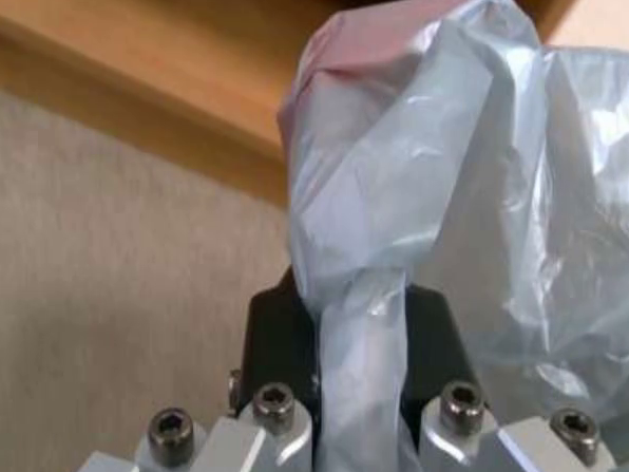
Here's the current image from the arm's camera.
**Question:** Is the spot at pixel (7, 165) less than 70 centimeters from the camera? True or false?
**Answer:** True.

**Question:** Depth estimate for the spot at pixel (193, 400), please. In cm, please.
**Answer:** 37.5

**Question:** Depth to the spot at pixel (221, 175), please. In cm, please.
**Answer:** 46.8

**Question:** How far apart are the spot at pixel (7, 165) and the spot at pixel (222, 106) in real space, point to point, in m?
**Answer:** 0.172

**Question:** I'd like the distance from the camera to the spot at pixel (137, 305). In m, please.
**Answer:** 0.391

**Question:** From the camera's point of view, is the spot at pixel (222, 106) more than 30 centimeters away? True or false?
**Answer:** True.

